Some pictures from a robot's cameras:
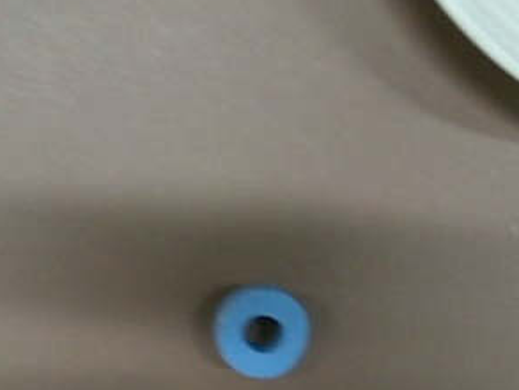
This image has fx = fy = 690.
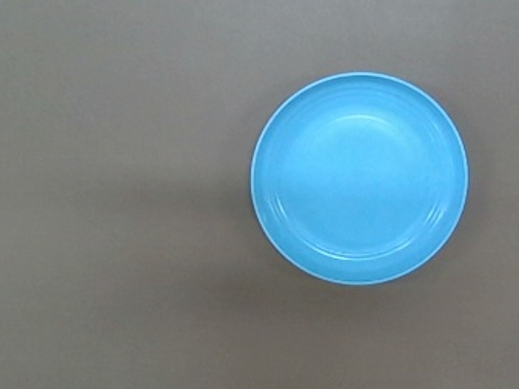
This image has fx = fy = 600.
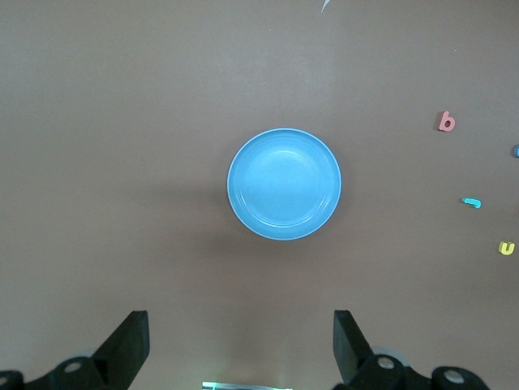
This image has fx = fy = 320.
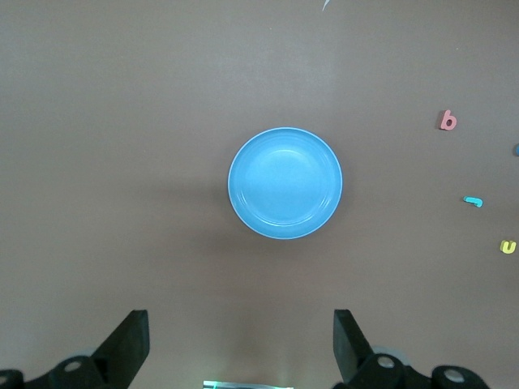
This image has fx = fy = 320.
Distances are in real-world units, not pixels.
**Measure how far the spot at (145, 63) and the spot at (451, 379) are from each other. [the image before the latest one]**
Just about 56.9 cm.

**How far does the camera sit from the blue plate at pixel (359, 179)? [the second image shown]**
Roughly 55.5 cm from the viewpoint.

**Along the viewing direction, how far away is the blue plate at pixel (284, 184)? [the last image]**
Somewhere near 56.2 cm.

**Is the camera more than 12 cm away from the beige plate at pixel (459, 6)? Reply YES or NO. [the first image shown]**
YES.

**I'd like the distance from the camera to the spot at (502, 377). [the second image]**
About 59.0 cm from the camera.

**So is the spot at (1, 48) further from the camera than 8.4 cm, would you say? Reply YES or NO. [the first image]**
YES.

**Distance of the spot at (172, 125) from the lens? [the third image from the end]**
Looks like 56.6 cm.

